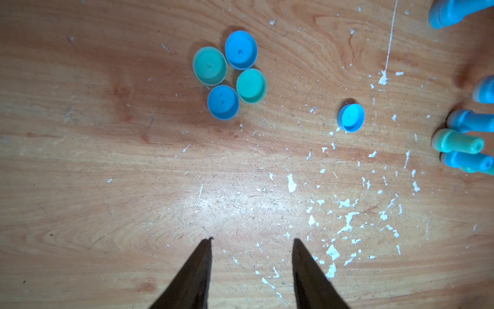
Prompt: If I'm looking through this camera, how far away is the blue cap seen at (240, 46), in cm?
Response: Maybe 14 centimetres.

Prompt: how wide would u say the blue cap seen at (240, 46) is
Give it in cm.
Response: Maybe 3 centimetres.

